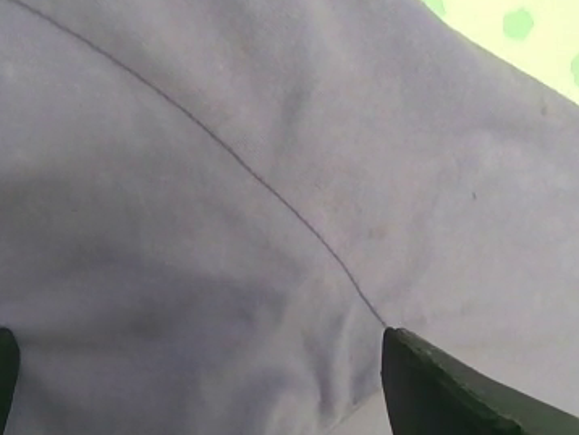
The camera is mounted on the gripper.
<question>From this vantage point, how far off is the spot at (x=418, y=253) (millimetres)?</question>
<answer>roughly 202 mm</answer>
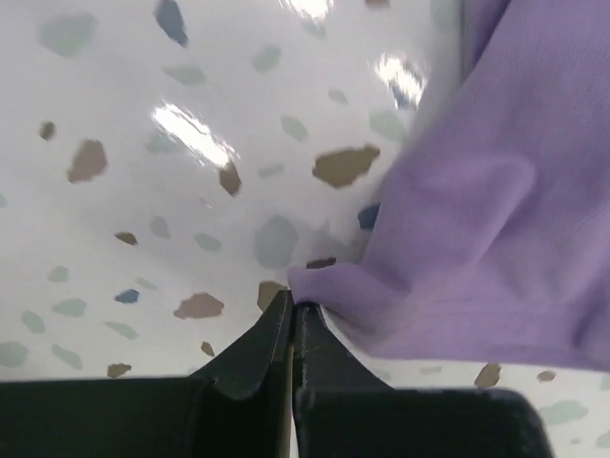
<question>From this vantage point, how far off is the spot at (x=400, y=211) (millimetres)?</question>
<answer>roughly 151 mm</answer>
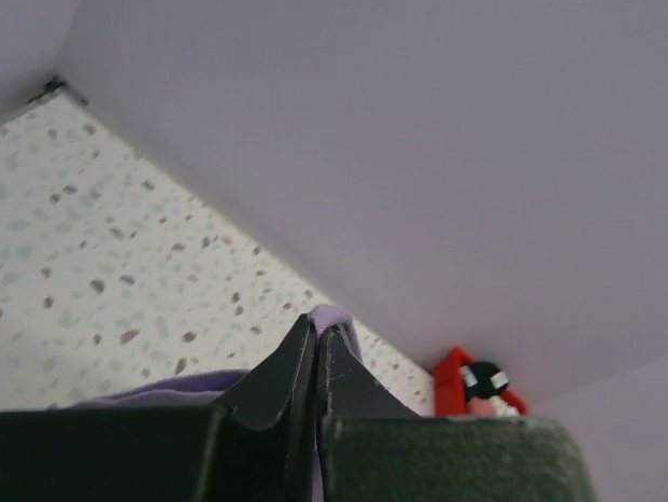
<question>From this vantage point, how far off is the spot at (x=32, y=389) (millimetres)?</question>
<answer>roughly 419 mm</answer>
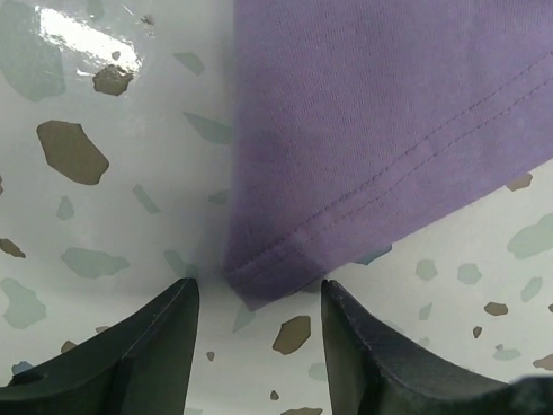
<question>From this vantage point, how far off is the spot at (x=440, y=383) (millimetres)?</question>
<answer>roughly 64 mm</answer>
